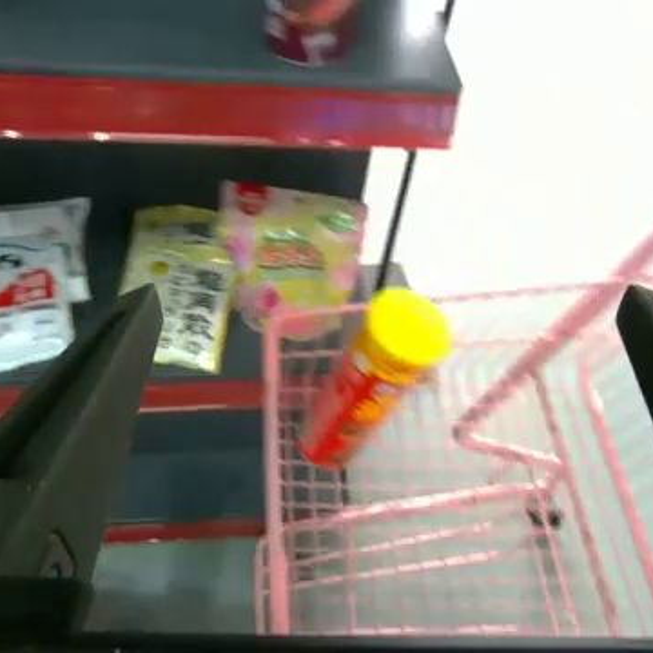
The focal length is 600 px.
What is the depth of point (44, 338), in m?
0.72
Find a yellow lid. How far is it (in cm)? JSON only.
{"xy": [409, 332], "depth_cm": 44.6}
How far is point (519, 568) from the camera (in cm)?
116.5
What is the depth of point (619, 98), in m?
2.31
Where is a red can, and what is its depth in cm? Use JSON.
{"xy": [320, 42], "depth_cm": 41.6}
